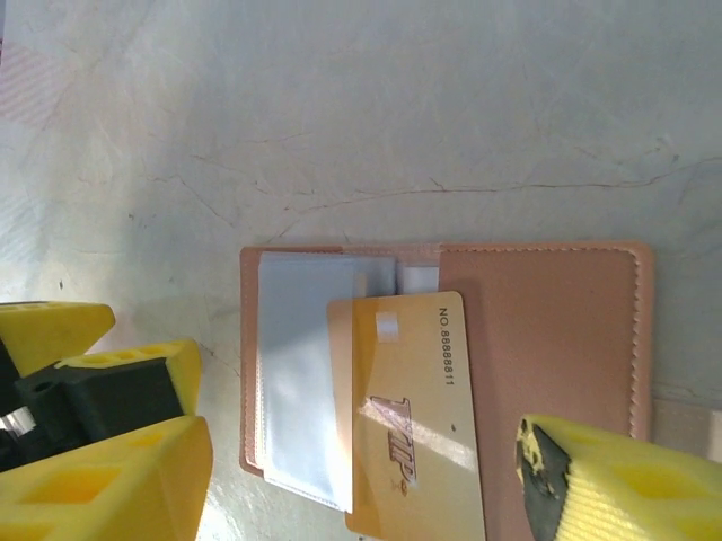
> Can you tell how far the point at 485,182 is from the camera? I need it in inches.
5.6 inches
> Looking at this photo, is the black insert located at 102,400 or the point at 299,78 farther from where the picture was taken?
The point at 299,78
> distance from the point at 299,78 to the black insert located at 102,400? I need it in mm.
153 millimetres
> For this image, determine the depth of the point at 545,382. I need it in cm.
13.1 centimetres
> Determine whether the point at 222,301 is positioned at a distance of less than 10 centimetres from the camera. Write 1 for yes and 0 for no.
0
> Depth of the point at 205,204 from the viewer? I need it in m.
0.234 metres
